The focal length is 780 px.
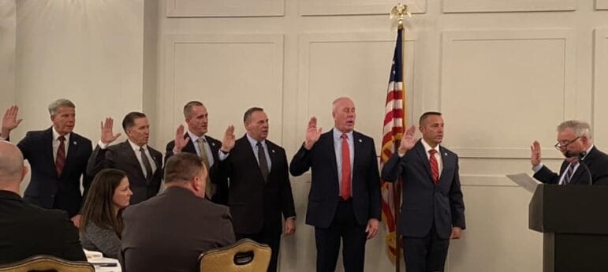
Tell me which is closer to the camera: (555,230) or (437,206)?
(555,230)

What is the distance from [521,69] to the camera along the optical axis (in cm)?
714

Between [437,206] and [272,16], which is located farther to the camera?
[272,16]

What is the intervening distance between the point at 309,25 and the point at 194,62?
1.20 meters

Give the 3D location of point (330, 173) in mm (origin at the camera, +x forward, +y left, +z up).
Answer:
(6562, -226, -319)

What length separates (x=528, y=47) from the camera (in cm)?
714

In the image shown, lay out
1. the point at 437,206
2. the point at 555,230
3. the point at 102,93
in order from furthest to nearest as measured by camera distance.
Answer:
the point at 102,93, the point at 437,206, the point at 555,230

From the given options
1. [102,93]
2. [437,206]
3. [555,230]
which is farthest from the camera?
[102,93]

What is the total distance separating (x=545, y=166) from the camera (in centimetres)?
643

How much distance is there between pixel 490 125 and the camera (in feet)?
23.5

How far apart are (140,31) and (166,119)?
2.98ft

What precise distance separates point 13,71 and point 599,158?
5.43 metres

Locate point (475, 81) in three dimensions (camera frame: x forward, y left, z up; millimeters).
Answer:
(7207, -1593, 504)

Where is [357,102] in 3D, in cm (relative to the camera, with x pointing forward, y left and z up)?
(741, -51, 32)

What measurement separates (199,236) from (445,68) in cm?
419

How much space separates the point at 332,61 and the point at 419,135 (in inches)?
42.9

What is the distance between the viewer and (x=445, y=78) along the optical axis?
23.8 ft

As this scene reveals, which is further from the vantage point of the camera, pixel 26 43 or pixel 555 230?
pixel 26 43

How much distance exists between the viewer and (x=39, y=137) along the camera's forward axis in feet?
21.5

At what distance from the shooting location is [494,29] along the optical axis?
7219mm

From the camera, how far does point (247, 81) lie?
7.58 metres

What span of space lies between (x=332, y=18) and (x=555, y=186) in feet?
12.6

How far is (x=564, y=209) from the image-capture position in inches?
159
